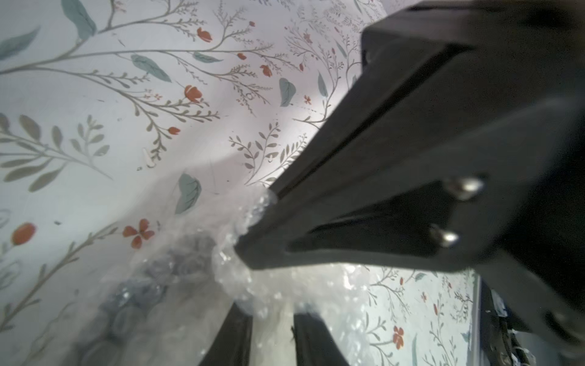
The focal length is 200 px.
1. Looking at this photo, what's the depth of the spot at pixel (179, 220) (cm)? Tell me briefly.
Around 10.7 cm.
2. What's nearer the camera in this picture, the spot at pixel (254, 346) or the spot at pixel (203, 152)? Tell me briefly.
The closer one is the spot at pixel (254, 346).
3. Quick one: depth of the spot at pixel (104, 129) (cm)? Tell me briefly.
About 10.1 cm.
4. If I'm looking through this camera, how far away is the spot at pixel (65, 220) (cm)? Tell me briefly.
It's roughly 8.5 cm from the lens.
5. Measure the straight-line distance from the spot at pixel (179, 220) to the spot at pixel (203, 152). Give it in cm. Tell me briefly.
Roughly 4.0 cm.
6. How far is the spot at pixel (381, 296) from where the picture was taken (cm)? Tell me briefly.
I'd say 19.3 cm.
